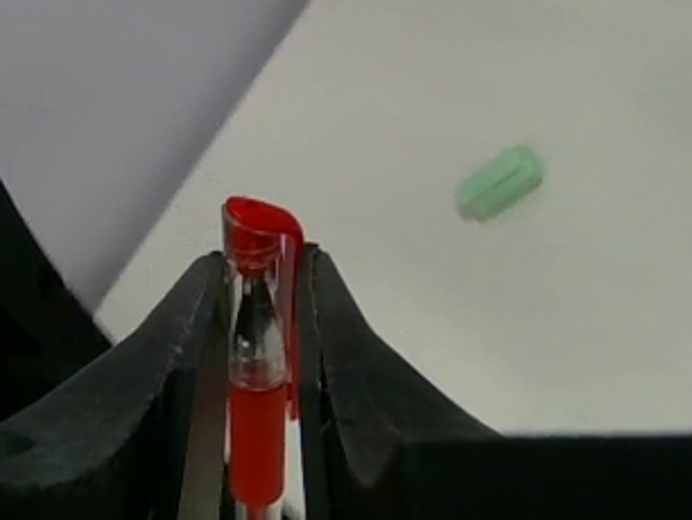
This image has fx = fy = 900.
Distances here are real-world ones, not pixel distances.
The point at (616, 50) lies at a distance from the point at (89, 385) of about 43.0 cm.
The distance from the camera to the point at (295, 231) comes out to 13.8 cm.
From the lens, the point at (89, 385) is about 9.2 cm away.
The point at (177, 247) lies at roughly 64.6 cm from the camera.
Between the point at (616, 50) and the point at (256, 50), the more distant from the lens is the point at (256, 50).
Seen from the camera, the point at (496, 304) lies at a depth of 45.3 cm.
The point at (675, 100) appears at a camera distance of 43.5 cm.
